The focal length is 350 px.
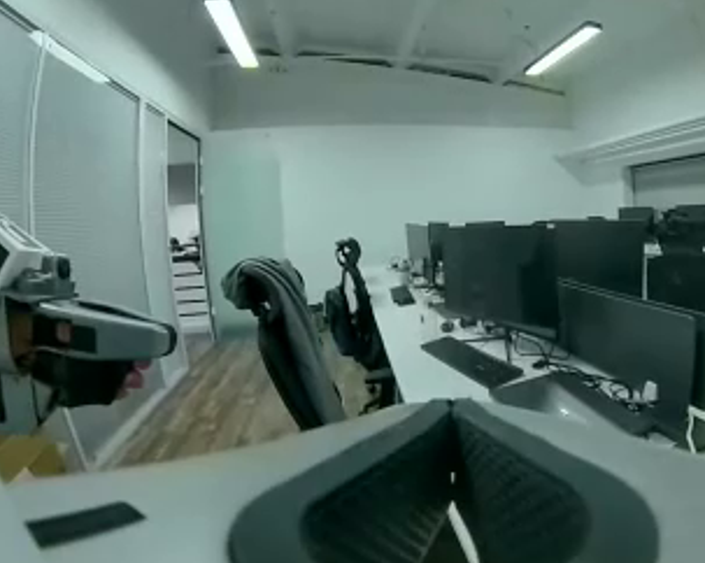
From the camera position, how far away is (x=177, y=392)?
3.05 m

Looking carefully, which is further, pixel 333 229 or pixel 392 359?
pixel 333 229

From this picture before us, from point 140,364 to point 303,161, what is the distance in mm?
4399

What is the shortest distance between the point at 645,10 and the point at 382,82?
3.38m

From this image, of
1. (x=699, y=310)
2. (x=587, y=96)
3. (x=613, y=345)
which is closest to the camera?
(x=613, y=345)

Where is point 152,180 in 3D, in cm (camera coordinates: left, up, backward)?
(179.8, 82.6, -297.4)

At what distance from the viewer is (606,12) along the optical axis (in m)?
2.33

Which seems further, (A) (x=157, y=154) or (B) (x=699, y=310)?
(A) (x=157, y=154)

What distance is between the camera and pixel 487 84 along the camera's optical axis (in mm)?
4342

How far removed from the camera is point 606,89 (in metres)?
3.41

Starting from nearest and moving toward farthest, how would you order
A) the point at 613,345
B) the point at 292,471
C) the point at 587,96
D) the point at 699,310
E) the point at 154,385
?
the point at 292,471
the point at 613,345
the point at 699,310
the point at 154,385
the point at 587,96

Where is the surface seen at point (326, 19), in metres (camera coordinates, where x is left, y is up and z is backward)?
(0.455, 3.017, -3.519)

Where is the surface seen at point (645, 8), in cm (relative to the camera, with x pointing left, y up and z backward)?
(-277.1, 270.9, -201.4)

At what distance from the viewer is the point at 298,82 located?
14.140 feet

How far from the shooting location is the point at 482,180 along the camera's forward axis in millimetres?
4410

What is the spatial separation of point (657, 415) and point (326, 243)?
4072 millimetres

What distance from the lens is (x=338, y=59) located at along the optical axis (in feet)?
13.91

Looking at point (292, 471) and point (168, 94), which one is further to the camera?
point (168, 94)

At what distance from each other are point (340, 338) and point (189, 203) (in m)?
2.99

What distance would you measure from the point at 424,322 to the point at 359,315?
94.5 centimetres

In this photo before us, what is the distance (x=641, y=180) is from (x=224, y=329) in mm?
5760

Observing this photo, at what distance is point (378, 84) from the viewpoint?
4.33 meters

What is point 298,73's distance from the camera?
4303mm
